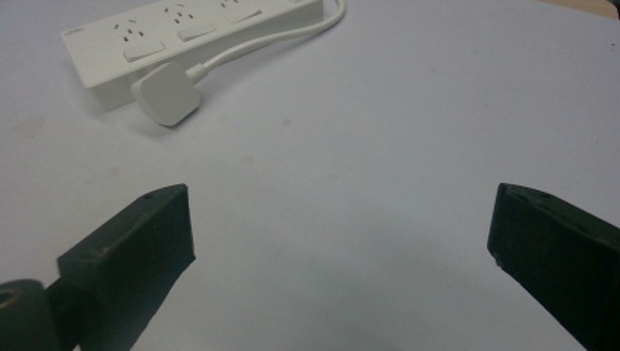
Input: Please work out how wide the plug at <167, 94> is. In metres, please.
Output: 0.039 metres
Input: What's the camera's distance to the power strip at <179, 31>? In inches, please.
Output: 10.2 inches
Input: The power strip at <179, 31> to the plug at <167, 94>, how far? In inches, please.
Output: 2.9 inches
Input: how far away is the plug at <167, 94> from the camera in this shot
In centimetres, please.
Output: 22.0 centimetres
